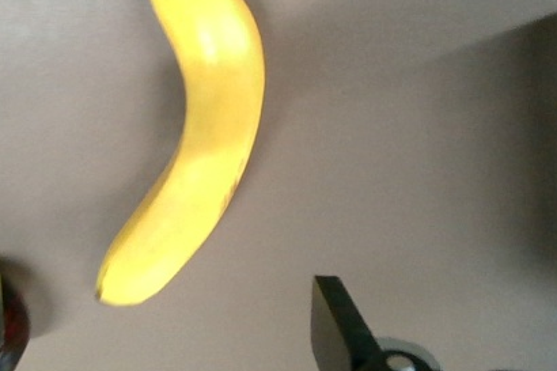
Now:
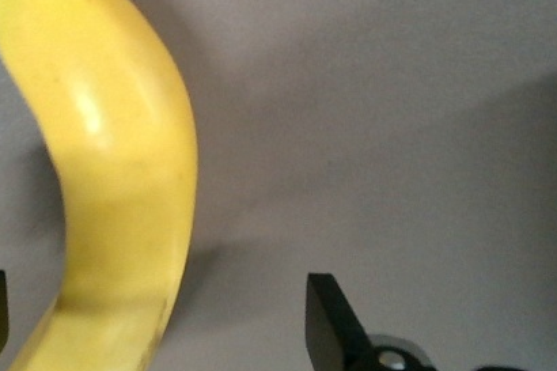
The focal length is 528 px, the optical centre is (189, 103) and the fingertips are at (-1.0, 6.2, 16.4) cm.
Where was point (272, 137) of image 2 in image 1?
[308, 73]
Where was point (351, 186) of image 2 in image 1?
[354, 109]
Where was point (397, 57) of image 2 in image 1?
[388, 23]
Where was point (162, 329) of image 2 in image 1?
[233, 190]
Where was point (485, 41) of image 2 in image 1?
[445, 15]
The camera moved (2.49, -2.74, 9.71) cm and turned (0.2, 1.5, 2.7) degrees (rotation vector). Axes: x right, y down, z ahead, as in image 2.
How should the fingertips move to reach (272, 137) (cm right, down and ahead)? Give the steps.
Same point in image 1: (308, 73)
Lens distortion: small
Corrected for the turn = (308, 73) rotated by (-0.2, -1.5, -2.7) degrees = (292, 70)
Disparity in y = 70 − 137 = -67 px
Pixels from centre = 70 − 103 = -33 px
Depth = (focal length × move down − pixels from centre × move ahead) / disparity = (528 × (-2.74) − (-33) × 9.71) / (-67) = (-1446.72 − (-320.43)) / (-67) = -1126.29 / (-67) = 16.8 cm
Right of the camera = (x − centre x) × depth / focal length = (272 − 189) × 16.8 / 528 = 2.6 cm
Down from the camera = (y − centre y) × depth / focal length = (137 − 103) × 16.8 / 528 = 1.1 cm
From the fingertips = (right, down, depth) − fingertips = (2.6, 1.1, 16.8) − (-1.0, 6.2, 16.4) = (3.6, -5.1, 0.4) cm
Between the fingers? no
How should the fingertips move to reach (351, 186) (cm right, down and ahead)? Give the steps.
Same point in image 1: (354, 109)
Lens distortion: small
Corrected for the turn = (354, 109) rotated by (-0.2, -1.5, -2.7) degrees = (339, 103)
Disparity in y = 103 − 186 = -83 px
Pixels from centre = 103 − 103 = 0 px
Depth = (focal length × move down − pixels from centre × move ahead) / disparity = (528 × (-2.74) − 0 × 9.71) / (-83) = (-1446.72 − 0) / (-83) = -1446.72 / (-83) = 17.4 cm
Right of the camera = (x − centre x) × depth / focal length = (351 − 189) × 17.4 / 528 = 5.3 cm
Down from the camera = (y − centre y) × depth / focal length = (186 − 103) × 17.4 / 528 = 2.7 cm
From the fingertips = (right, down, depth) − fingertips = (5.3, 2.7, 17.4) − (-1.0, 6.2, 16.4) = (6.3, -3.5, 1.0) cm
Between the fingers? no
